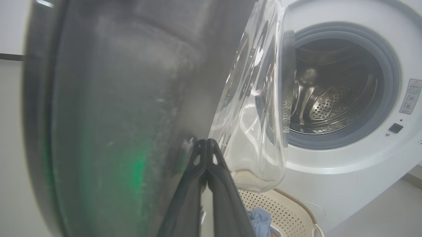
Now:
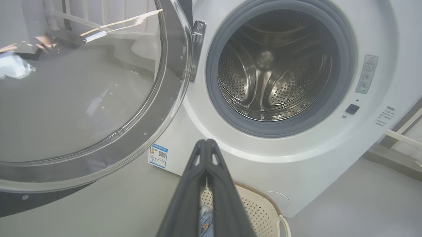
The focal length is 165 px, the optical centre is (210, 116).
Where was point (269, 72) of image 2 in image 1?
[311, 88]
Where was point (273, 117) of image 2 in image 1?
[313, 131]
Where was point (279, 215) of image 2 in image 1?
[314, 224]
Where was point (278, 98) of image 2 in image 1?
[319, 114]
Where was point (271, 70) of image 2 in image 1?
[314, 86]
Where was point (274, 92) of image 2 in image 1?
[315, 108]
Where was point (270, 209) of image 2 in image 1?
[305, 218]
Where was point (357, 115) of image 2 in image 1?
[401, 134]
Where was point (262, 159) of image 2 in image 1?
[301, 168]
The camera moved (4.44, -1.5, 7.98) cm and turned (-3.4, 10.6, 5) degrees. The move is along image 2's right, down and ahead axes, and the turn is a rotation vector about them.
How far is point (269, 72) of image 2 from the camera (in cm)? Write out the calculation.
In image 1: (311, 88)
Lens distortion: small
Without the rotation = (311, 88) rotated by (3.4, -10.6, -5) degrees = (271, 74)
Shift in x = 271 − 269 = 2 px, too small to triangulate
Estimated depth ≈ 64.0 cm
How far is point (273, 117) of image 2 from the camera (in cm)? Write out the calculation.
In image 1: (313, 131)
Lens distortion: small
Without the rotation = (313, 131) rotated by (3.4, -10.6, -5) degrees = (275, 113)
Shift in y = 113 − 117 = -4 px, too small to triangulate
Estimated depth ≈ 45.7 cm
